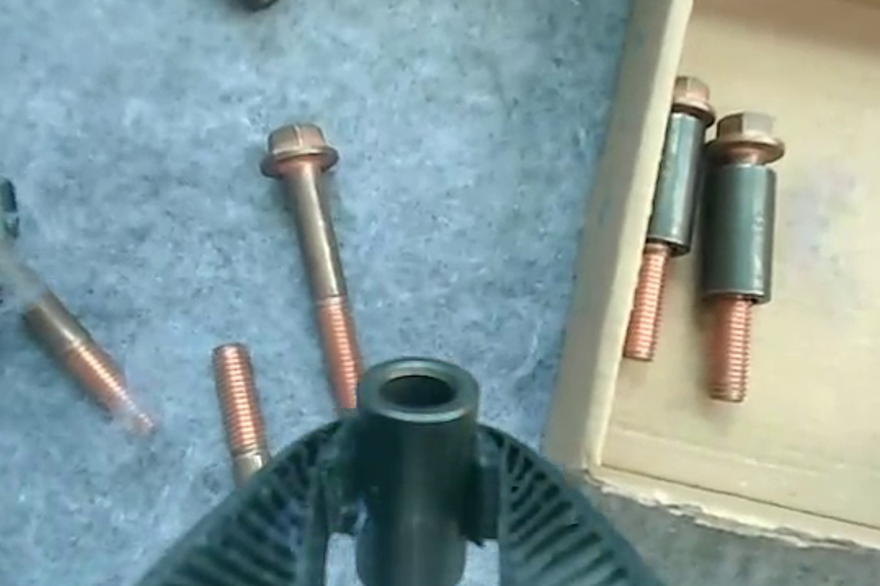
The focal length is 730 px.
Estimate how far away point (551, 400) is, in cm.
19.7
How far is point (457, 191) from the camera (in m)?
0.206
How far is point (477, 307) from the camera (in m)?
0.201
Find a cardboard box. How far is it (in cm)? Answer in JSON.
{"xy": [631, 222], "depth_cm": 15.2}
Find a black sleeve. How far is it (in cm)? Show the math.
Location: (417, 475)
Edge pixels: (358, 480), (479, 480)
Size in pixels = 479 - 358 = 121 px
Physical size: about 1.9 cm
Distance = focal length * physical size / size in pixels = 730 * 1.9 / 121 = 11.5 cm
